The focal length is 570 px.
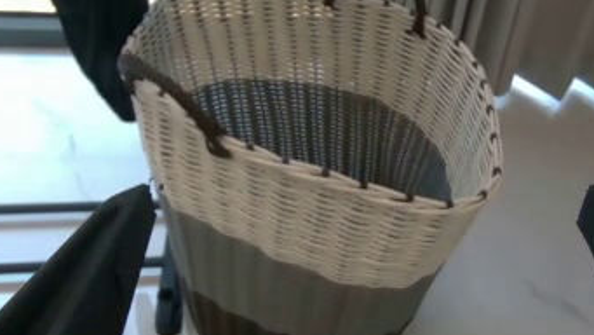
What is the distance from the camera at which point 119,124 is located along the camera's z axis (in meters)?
1.304

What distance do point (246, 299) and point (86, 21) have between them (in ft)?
1.238

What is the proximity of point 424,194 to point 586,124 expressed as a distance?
2.780 feet

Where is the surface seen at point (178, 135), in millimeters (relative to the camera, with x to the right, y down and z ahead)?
(-118, -32, 577)

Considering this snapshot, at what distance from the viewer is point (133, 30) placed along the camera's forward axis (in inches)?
27.28

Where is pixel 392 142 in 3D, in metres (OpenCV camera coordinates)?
(0.143, -0.037, 0.841)

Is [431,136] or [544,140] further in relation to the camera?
[544,140]

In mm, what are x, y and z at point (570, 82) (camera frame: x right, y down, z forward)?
(700, -216, 1434)

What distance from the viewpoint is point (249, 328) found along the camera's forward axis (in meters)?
0.742

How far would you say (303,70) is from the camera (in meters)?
0.868

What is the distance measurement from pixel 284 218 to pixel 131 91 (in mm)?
210

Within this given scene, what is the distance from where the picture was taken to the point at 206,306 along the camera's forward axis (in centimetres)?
77.7

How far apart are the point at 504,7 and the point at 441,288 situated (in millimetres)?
713

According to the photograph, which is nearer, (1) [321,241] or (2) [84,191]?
(1) [321,241]

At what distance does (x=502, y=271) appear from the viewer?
1.025 m

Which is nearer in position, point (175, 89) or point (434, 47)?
point (175, 89)

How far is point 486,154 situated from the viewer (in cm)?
56.7

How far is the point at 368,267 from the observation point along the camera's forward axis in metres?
0.568

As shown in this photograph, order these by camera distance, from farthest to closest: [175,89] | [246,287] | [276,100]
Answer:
[276,100]
[246,287]
[175,89]

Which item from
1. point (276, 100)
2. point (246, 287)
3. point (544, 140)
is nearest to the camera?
point (246, 287)

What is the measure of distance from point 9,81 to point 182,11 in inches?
31.11

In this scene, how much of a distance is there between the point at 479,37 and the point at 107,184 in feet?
3.034

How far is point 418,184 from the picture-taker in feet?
2.628
